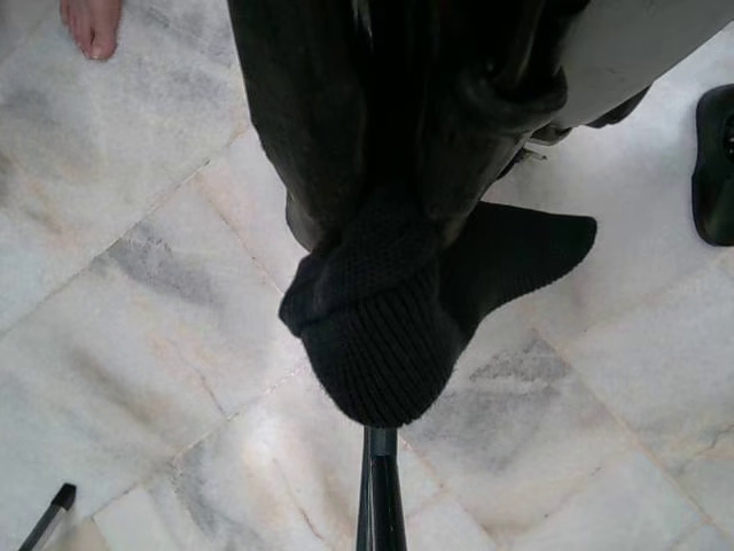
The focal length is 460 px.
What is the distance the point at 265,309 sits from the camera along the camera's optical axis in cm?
64.9

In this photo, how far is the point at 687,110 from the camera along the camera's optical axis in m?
0.550

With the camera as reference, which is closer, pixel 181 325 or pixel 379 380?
pixel 379 380

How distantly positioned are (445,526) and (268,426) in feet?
0.942

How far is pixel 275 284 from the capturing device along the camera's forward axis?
64.3cm

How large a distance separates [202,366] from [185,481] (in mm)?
182

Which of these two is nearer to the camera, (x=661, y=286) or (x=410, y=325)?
(x=410, y=325)

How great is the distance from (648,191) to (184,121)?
61.8cm

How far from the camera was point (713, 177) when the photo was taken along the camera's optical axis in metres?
0.537

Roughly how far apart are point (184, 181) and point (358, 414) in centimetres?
65.4

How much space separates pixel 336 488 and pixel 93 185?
56.4 cm

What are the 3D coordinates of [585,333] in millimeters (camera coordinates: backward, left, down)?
(-597, -284, 65)

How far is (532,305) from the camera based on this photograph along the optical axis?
0.599m

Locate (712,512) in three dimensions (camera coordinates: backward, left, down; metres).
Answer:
(-0.598, -0.451, 0.300)

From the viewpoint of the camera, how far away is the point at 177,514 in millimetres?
697

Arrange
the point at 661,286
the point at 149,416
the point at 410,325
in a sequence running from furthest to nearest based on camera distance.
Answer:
1. the point at 149,416
2. the point at 661,286
3. the point at 410,325

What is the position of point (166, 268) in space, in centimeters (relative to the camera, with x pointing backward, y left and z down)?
(-66.2, 29.2, -2.3)

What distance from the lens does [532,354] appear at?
0.610m

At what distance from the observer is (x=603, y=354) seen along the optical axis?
599 millimetres

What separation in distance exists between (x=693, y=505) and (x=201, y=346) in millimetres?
705

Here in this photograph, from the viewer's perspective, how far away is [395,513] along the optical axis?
9.7 cm

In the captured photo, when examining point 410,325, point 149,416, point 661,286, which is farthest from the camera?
point 149,416
